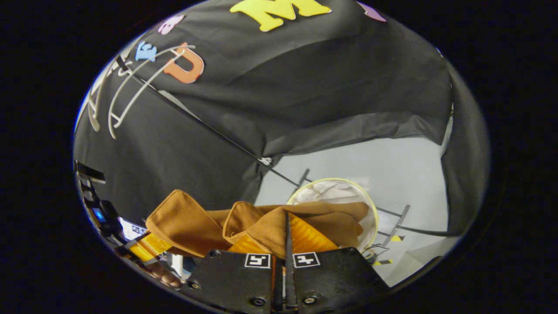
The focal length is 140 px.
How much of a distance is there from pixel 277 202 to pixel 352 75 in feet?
3.983

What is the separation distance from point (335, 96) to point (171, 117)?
0.917 meters

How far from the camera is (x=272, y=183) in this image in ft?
4.222

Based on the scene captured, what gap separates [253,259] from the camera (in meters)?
0.060

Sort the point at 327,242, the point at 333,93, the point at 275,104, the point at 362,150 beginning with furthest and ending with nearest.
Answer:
the point at 362,150 → the point at 275,104 → the point at 333,93 → the point at 327,242

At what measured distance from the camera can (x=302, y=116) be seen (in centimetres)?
84.8

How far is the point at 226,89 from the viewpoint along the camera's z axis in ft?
2.111

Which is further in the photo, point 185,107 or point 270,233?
point 185,107

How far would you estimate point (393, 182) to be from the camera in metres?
0.704

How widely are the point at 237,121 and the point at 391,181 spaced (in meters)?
1.160

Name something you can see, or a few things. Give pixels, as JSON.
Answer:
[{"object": "black rail", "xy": [196, 120]}, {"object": "round laundry hamper", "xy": [333, 192]}]

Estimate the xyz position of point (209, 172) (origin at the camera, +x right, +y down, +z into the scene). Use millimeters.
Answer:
(-514, 102, 937)

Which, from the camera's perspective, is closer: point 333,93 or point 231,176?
point 333,93

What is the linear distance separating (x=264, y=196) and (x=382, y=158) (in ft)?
3.560

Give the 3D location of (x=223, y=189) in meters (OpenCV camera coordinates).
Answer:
(-0.477, 0.279, 1.107)

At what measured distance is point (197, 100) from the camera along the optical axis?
2.332 ft

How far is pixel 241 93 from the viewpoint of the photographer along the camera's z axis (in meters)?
0.676

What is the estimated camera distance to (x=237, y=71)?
1.758 feet
